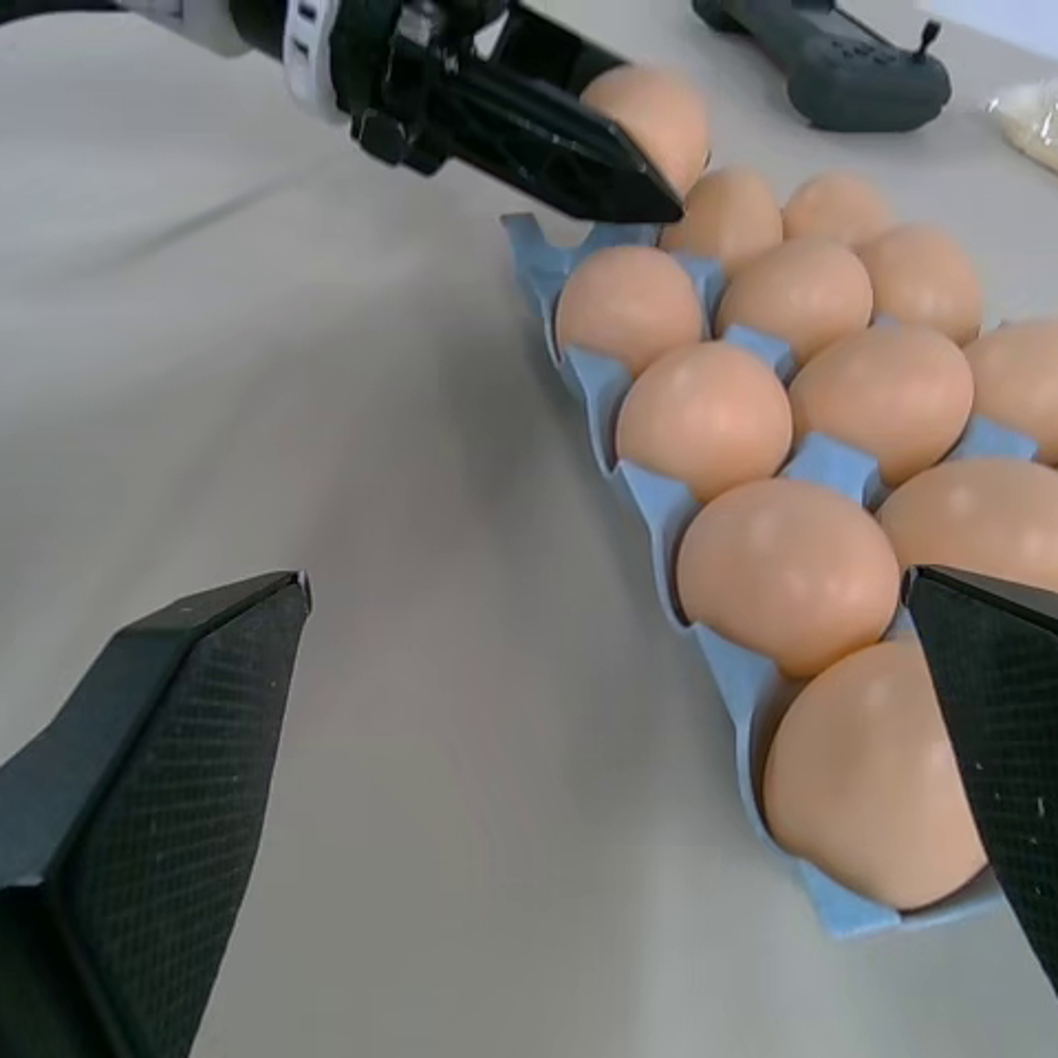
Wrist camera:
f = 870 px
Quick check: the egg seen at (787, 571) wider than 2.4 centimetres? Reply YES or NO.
YES.
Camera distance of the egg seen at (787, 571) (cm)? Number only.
16.1
